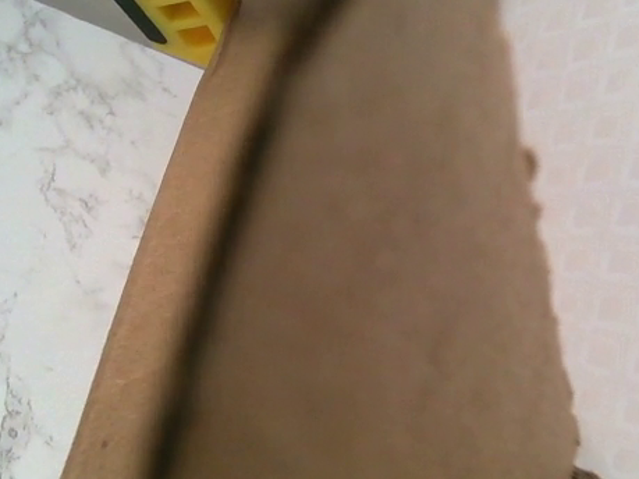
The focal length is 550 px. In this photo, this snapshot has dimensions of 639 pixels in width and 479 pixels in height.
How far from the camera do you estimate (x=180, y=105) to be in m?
0.56

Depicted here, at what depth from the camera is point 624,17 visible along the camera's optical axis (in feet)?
1.90

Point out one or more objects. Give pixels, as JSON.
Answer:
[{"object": "box", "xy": [359, 359]}]

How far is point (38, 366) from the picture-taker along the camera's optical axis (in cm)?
29.7

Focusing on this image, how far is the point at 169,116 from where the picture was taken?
539mm

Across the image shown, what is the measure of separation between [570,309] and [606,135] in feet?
0.61

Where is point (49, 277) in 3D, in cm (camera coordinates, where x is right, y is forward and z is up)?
(-16.5, 34.0, -2.4)

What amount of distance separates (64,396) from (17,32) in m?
0.35

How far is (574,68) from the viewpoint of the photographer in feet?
2.02

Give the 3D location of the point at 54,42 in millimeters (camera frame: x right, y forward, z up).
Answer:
(-237, 514, 176)

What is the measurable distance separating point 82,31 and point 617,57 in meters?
0.54

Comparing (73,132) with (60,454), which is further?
(73,132)

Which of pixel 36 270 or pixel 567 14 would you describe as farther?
pixel 567 14

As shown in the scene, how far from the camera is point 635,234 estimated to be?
52.0 centimetres

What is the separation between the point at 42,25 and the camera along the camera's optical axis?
522mm

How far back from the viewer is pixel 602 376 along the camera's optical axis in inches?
20.41

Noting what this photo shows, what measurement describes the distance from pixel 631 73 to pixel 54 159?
547mm

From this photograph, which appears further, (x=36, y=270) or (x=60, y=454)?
(x=36, y=270)
